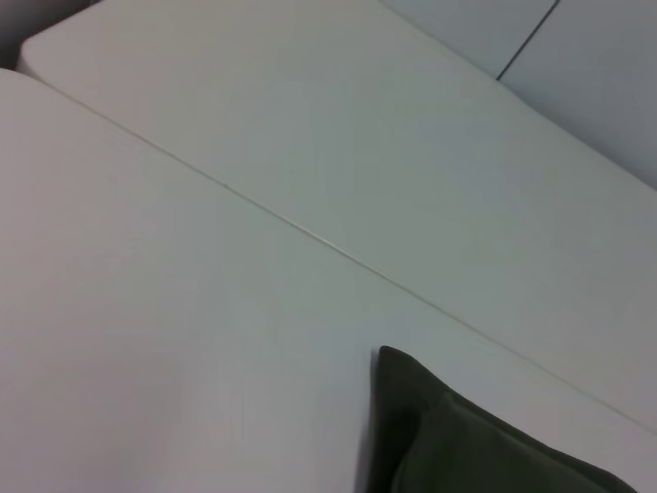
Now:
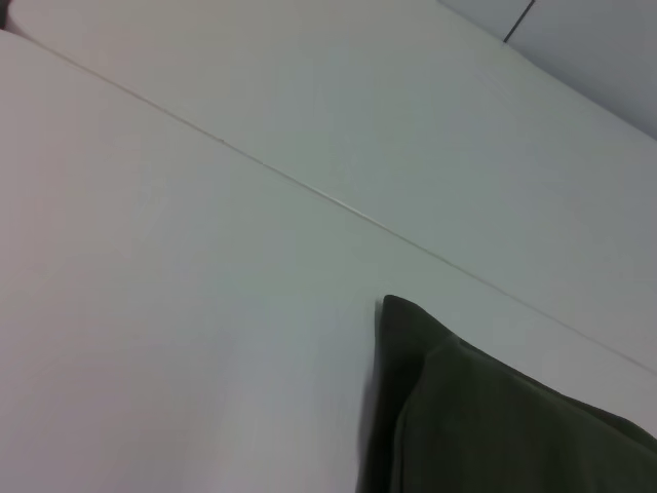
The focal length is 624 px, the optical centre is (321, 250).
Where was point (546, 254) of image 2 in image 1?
[536, 300]
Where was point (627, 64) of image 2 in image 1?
[616, 106]
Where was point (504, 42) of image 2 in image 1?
[497, 80]
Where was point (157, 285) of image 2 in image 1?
[161, 335]
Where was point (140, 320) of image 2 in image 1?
[144, 373]
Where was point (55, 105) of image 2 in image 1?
[65, 148]
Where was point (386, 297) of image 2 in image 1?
[382, 348]
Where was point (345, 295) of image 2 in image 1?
[342, 344]
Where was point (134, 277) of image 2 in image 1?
[139, 328]
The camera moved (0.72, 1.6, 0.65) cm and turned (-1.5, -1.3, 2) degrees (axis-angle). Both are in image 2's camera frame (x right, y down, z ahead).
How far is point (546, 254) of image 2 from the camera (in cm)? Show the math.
Match in image 1: (536, 300)
Lens distortion: small
With the camera's turn undone = (536, 300) rotated by (1.5, 1.3, -2) degrees = (553, 276)
Parallax in y = 276 - 254 = 22 px
Pixels from centre = 276 - 250 = 26 px
Depth = (focal length × move down - pixels from centre × move ahead) / parallax = (624 × 1.6 - 26 × 0.65) / 22 = (998.4 - 16.9) / 22 = 981.5 / 22 = 44.6 cm
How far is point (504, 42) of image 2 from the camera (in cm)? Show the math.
Match in image 1: (497, 80)
Lens distortion: small
With the camera's turn undone = (497, 80) rotated by (1.5, 1.3, -2) degrees = (507, 55)
Parallax in y = 55 - 42 = 13 px
Pixels from centre = 55 - 250 = -195 px
Depth = (focal length × move down - pixels from centre × move ahead) / parallax = (624 × 1.6 - (-195) × 0.65) / 13 = (998.4 - (-126.75)) / 13 = 1125.15 / 13 = 86.6 cm
